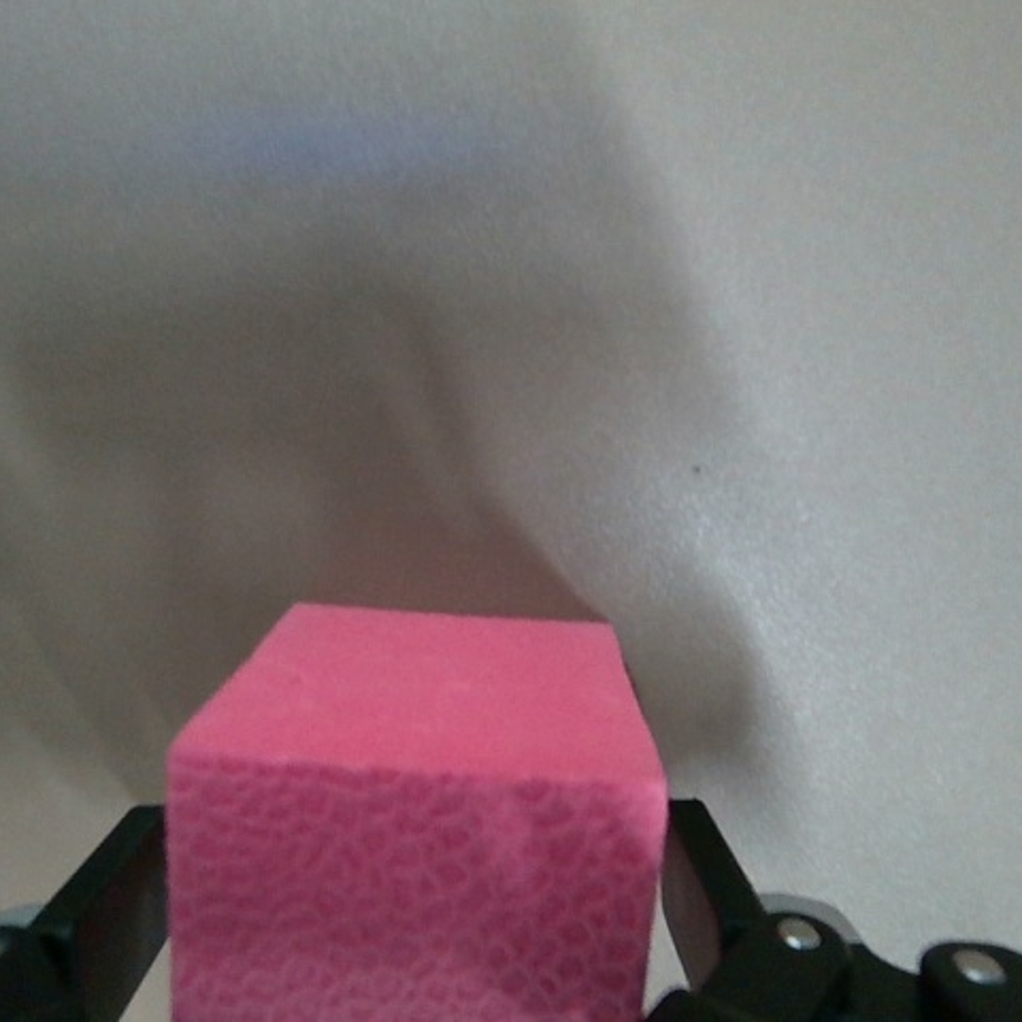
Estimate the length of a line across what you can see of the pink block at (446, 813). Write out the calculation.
Actual span ≈ 5.7 cm
Opposite edges: (169, 813), (665, 813)
Apparent span = 665 - 169 = 496 px
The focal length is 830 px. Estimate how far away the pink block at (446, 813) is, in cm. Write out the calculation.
Depth = focal length · actual span / apparent span = 830 · 5.7 / 496 = 9.5 cm
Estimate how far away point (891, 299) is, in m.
0.137
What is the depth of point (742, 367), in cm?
14.0
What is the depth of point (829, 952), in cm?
10.0
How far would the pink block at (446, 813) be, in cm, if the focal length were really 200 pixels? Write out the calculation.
Depth = focal length · actual span / apparent span = 200 · 5.7 / 496 = 2.3 cm
